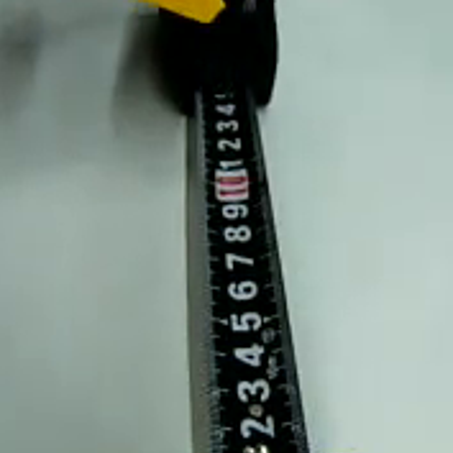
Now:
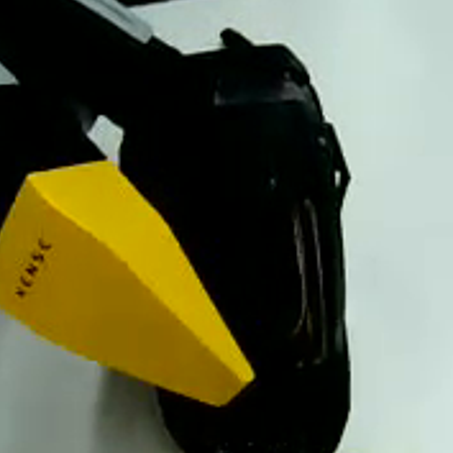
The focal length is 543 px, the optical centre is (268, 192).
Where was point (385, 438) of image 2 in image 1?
[306, 115]
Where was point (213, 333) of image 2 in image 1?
out of view
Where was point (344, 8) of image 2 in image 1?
out of view
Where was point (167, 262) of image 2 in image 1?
out of view
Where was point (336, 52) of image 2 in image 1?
out of view
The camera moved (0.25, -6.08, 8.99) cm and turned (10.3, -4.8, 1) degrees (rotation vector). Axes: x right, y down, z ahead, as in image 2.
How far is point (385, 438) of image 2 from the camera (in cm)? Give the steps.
Same point in image 1: (306, 115)
Lens distortion: too large to triangulate
Depth by eye ≈ 13.8 cm
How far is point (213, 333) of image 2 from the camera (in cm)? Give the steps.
Same point in image 1: out of view, so can't triangulate
Depth by eye ≈ 9.3 cm
